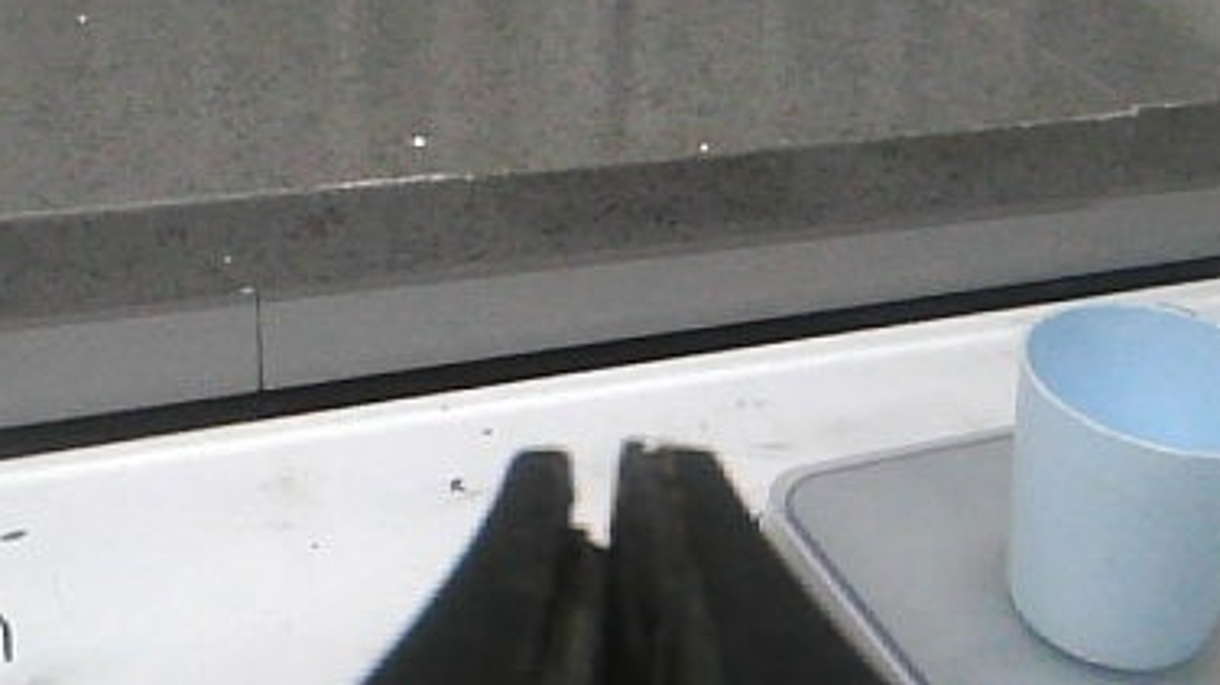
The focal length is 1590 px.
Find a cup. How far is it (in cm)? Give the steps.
Location: (1114, 598)
Edges: (1055, 643), (1194, 318)
Span in pixels = √((1194 − 1055)² + (643 − 318)²) = 353 px
Physical span ≈ 10.0 cm
Depth = focal length × physical span ÷ span in pixels = 1590 × 10.0 ÷ 353 = 45.0 cm
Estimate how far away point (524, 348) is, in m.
0.63
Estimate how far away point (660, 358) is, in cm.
65.9
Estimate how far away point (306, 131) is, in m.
0.60
